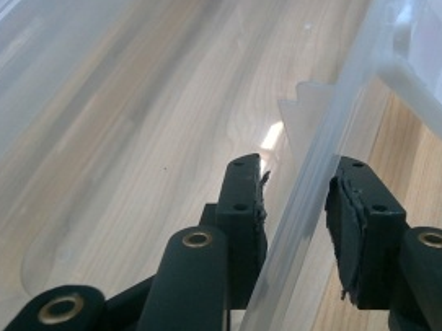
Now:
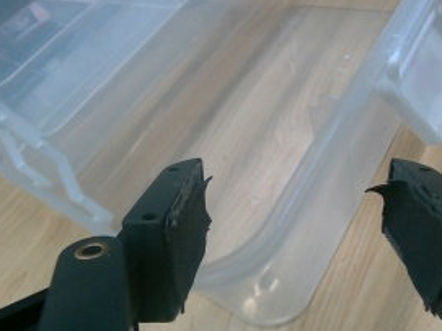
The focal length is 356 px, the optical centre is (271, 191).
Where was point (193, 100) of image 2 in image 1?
[118, 94]
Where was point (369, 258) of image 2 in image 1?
hidden
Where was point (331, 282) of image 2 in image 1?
[324, 330]
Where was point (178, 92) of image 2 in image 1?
[98, 84]
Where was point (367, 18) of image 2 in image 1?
out of view
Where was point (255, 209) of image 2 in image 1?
hidden
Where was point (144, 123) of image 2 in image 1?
[56, 128]
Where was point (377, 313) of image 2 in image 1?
out of view
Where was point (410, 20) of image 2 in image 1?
out of view
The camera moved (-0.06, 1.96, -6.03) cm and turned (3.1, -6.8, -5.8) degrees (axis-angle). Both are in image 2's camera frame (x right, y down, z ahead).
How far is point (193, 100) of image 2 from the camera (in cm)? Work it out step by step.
Match in image 1: (118, 94)
Lens distortion: small
With the camera's turn undone = (118, 94) rotated by (-3.1, 6.8, 5.8) degrees = (176, 106)
Disparity in x = 176 − 193 = -17 px
Pixels from centre = 176 − 271 = -95 px
Depth = (focal length × move right − pixels from centre × move ahead) ÷ disparity = (356 × (-0.06) − (-95) × (-6.03)) ÷ (-17) = (-21.36 − 572.85) ÷ (-17) = -594.21 ÷ (-17) = 35.0 cm
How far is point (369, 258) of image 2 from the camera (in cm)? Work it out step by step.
Match in image 1: hidden, so can't triangulate
Depth by eye ≈ 21.5 cm
